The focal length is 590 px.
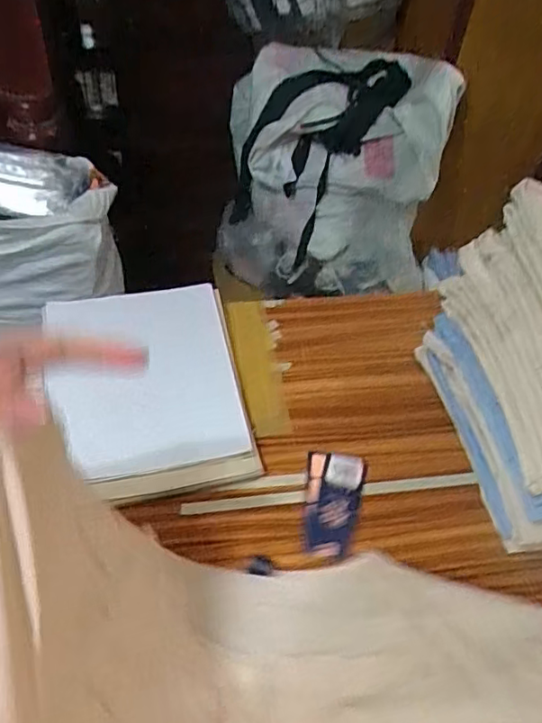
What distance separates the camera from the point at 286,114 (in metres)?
1.370

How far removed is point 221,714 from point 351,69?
4.558 feet

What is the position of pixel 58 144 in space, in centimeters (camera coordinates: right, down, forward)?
(-49.2, -50.1, 136.3)

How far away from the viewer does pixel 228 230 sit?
5.137ft

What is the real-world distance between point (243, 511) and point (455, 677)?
0.232m

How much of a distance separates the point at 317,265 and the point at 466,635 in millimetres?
1049

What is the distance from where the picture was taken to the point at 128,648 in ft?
1.259

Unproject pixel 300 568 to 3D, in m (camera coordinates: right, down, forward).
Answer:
(0.027, 0.192, 0.543)

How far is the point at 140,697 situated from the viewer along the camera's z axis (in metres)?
0.378

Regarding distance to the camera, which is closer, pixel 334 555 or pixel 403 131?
pixel 334 555

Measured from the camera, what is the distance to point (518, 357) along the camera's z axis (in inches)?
21.85

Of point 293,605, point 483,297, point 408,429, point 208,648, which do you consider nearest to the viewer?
point 208,648

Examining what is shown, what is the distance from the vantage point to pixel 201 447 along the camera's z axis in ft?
1.959

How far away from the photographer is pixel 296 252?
145.4 cm

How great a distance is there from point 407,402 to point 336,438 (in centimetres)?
10.1

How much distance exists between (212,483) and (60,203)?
0.890 meters

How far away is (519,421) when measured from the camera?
0.542 metres

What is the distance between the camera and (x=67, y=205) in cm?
126.3

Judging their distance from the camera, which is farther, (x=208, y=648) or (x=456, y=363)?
(x=456, y=363)

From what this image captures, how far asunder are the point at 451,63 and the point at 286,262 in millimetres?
565

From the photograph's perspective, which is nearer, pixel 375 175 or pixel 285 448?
pixel 285 448

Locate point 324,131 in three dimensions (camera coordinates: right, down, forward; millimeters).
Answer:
(122, -528, 1364)

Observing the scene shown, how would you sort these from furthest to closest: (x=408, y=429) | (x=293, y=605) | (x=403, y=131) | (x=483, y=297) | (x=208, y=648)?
1. (x=403, y=131)
2. (x=408, y=429)
3. (x=483, y=297)
4. (x=293, y=605)
5. (x=208, y=648)
